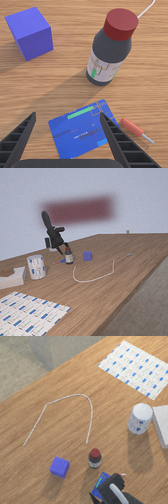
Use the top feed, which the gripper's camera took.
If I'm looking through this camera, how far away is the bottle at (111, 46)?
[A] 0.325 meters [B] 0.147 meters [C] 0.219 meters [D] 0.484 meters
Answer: B
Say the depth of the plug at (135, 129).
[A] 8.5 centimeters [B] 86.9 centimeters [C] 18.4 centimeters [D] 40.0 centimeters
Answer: C
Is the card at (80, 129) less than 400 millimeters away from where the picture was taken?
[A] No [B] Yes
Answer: B
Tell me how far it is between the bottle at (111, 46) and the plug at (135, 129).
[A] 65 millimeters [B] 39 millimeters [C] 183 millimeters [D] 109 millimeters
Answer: D
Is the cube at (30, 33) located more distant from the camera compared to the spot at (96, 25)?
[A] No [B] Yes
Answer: A
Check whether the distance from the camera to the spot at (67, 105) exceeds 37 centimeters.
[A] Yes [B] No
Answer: B
